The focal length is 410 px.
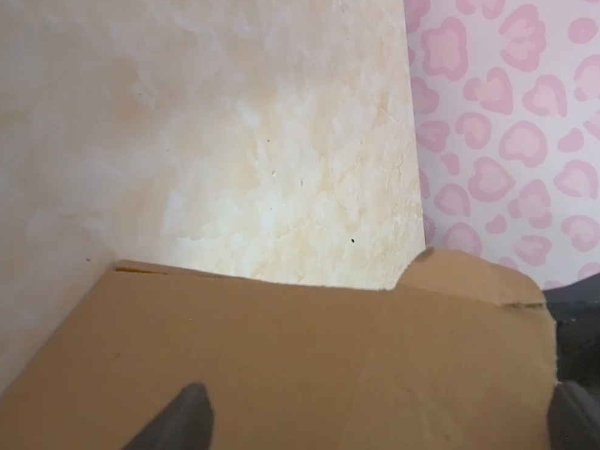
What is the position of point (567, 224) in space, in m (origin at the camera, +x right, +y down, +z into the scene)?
(0.427, 0.002, 0.588)

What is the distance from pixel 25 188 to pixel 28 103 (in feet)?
0.110

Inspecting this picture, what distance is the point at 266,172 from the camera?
0.320 metres

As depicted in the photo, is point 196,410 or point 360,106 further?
point 360,106

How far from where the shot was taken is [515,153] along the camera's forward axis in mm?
593

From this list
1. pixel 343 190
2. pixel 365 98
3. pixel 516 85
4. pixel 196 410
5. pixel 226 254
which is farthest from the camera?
pixel 516 85

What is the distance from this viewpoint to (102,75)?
215mm

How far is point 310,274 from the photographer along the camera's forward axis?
1.245 feet

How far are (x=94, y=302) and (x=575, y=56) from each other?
2.012 feet

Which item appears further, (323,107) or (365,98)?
(365,98)

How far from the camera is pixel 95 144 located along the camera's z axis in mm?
216

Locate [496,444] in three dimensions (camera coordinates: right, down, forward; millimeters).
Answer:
(48, 49, 96)

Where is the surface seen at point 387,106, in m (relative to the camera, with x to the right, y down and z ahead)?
(0.116, -0.145, 0.511)

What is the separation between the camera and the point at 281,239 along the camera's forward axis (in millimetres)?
341

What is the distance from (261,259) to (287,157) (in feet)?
0.261

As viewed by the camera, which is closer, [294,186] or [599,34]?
[294,186]

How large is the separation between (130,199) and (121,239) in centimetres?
1.9

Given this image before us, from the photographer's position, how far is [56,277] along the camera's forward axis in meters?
0.208

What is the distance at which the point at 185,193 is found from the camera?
0.857 feet

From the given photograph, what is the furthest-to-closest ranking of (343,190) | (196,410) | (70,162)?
(343,190)
(70,162)
(196,410)

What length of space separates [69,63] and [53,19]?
1.8 cm

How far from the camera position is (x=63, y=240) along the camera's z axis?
20.9 cm

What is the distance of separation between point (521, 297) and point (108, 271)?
0.625ft
